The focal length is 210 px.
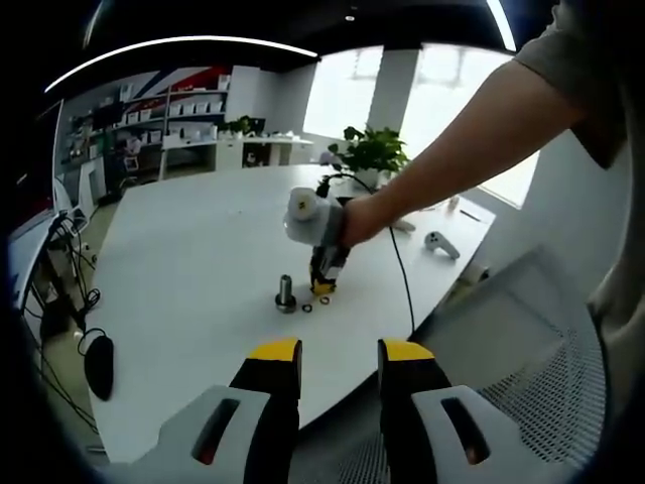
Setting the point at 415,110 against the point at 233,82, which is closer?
the point at 415,110

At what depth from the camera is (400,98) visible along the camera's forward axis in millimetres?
2392

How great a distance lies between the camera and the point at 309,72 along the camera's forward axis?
3.46m

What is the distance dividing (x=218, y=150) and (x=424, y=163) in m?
3.00

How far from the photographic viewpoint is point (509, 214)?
6.012ft

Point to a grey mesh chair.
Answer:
[524, 343]

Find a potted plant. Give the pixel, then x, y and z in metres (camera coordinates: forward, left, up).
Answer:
(373, 151), at (0.990, -0.182, 0.476)

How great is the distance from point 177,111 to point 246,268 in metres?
5.19

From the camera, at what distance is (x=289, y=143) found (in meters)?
3.11

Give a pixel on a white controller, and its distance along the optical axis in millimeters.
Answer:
(440, 243), 633 millimeters

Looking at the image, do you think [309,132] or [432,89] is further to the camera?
[309,132]

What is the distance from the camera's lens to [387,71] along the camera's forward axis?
2.34 meters

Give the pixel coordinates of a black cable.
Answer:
(406, 284)

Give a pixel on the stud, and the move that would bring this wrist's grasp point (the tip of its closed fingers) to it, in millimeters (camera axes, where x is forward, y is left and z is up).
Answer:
[285,289], offset (207, 80, -19)

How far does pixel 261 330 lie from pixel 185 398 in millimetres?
170

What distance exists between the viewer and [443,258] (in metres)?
0.63

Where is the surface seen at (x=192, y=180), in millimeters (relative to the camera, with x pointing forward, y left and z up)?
(841, 709, 323)

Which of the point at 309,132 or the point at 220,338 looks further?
the point at 309,132

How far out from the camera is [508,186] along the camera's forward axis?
5.990 feet

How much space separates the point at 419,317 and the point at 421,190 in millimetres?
267

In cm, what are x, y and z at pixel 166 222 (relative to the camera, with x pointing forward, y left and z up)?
(50.1, 52.5, 7.5)

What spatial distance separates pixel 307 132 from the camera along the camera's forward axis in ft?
12.89
